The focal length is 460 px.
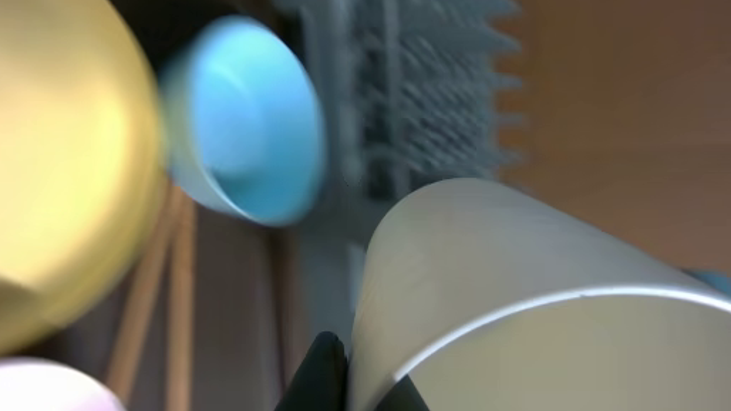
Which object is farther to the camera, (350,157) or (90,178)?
(350,157)

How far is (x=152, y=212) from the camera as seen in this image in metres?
0.267

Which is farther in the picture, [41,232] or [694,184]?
[694,184]

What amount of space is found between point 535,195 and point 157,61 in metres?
0.737

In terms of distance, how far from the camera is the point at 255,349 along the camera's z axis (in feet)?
1.132

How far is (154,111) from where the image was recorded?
24.1 cm

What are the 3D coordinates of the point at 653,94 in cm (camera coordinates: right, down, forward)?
(45.2, -17.5, 73.9)

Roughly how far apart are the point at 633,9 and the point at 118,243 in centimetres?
80.1

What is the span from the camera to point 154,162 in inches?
9.58

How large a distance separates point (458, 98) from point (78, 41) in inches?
20.63

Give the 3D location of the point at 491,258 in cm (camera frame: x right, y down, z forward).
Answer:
(2.2, 0.9, 8.2)

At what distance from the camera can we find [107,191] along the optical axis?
0.235 meters

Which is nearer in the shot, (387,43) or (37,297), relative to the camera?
(37,297)

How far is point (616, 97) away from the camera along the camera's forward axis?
2.505 ft

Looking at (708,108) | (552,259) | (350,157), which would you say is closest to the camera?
(552,259)

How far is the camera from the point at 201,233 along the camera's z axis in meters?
0.299

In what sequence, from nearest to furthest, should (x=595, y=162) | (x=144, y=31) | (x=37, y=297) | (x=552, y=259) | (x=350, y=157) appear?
(x=552, y=259) → (x=37, y=297) → (x=144, y=31) → (x=350, y=157) → (x=595, y=162)

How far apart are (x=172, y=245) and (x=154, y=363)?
0.071 metres

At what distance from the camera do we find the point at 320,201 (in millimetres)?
366

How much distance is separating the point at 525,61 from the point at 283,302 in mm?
653

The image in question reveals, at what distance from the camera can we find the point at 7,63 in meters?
0.197

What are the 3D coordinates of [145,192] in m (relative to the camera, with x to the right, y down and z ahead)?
(-0.118, -0.007, 0.241)

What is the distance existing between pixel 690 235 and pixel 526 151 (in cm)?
28.6
